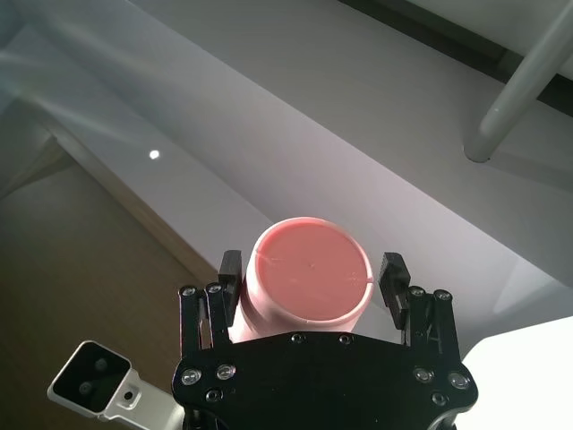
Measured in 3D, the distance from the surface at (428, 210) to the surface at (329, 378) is 563 mm.
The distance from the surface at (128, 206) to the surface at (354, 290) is 1266 mm.
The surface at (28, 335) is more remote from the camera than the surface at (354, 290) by 925 mm.
